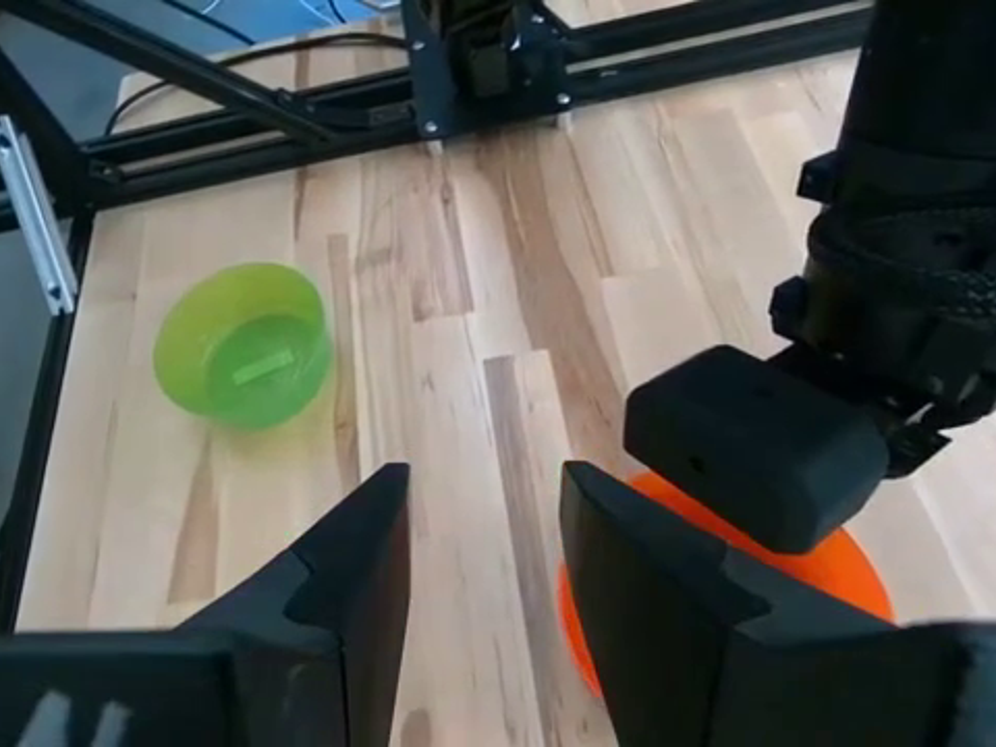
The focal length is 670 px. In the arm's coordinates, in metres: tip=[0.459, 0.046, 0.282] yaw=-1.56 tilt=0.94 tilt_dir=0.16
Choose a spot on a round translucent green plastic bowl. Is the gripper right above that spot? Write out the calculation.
Round translucent green plastic bowl: at (243, 353)
Going straight down, the gripper lands at: (554, 699)
Error right in the image: about -0.201 m
Error up in the image: about 0.228 m
Image right, in the arm's axes = (cos(yaw), sin(yaw)) = (cos(-1.56), sin(-1.56)) = (0.011, -1.000)
Image up, in the arm's axes = (-sin(yaw), cos(yaw)) = (1.000, 0.011)
Move = error right * image right + error up * image up = -0.201 * (0.011, -1.000) + 0.228 * (1.000, 0.011) = (0.226, 0.204) m
Goal = tip + move = (0.459, 0.046) + (0.226, 0.204) = (0.685, 0.250) m
Length of the move = sqrt(0.226^2 + 0.204^2) = 0.304 m
Lined up (within 0.02 m)? 0.304 >= 0.02, so no
